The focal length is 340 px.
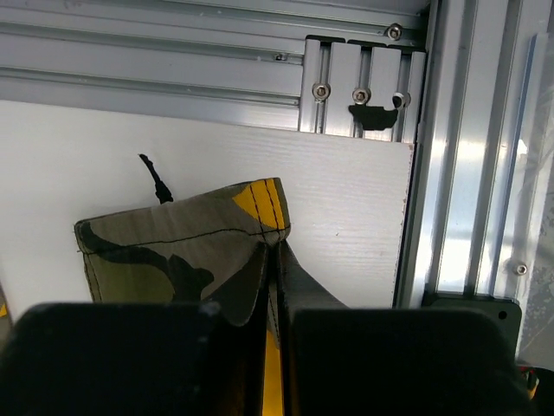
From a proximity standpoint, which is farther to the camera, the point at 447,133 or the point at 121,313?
the point at 447,133

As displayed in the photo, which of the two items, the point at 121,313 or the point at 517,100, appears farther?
the point at 517,100

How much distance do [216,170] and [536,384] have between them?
0.284 m

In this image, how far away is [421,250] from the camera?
0.242m

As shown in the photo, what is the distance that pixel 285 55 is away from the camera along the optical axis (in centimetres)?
24.2

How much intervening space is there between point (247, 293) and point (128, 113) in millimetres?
186

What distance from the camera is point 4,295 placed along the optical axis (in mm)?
234

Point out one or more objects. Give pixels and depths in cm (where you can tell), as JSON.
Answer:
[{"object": "trouser leg", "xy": [190, 243]}, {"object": "aluminium frame rail", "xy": [450, 173], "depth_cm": 23.7}]

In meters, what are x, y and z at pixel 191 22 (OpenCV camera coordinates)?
(-0.066, -0.141, 0.256)

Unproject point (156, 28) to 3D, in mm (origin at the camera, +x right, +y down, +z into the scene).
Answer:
(-86, -126, 237)

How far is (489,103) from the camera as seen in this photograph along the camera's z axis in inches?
9.14

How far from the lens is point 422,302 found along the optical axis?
0.804ft

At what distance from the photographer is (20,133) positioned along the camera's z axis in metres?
0.223

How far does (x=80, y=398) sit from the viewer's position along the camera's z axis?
1.15 inches

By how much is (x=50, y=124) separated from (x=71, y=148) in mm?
20

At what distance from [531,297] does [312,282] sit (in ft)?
0.764

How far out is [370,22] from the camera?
10.50 inches
